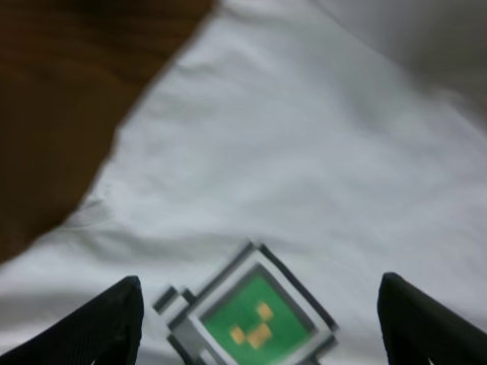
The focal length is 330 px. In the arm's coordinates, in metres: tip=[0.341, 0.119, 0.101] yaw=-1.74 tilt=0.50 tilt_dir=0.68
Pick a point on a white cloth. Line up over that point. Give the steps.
White cloth: at (332, 156)
Spot straight below the gripper: (329, 221)
Offset right in the image ≈ 0.001 m
Offset up in the image ≈ 0.039 m
Image right, in the arm's axes = (cos(yaw), sin(yaw)) = (cos(-1.74), sin(-1.74)) = (-0.168, -0.986)
Image up, in the arm's axes = (-sin(yaw), cos(yaw)) = (0.986, -0.168)
Move = offset right × image right + offset up × image up = 0.001 × (-0.168, -0.986) + 0.039 × (0.986, -0.168) = (0.038, -0.008) m
Target = tip + move = (0.341, 0.119) + (0.038, -0.008) = (0.379, 0.111) m
Distance to move = √(0.038² + (-0.008)²) = 0.039 m
Lined up to begin with (within 0.02 m)? 0.039 ≥ 0.02, so no
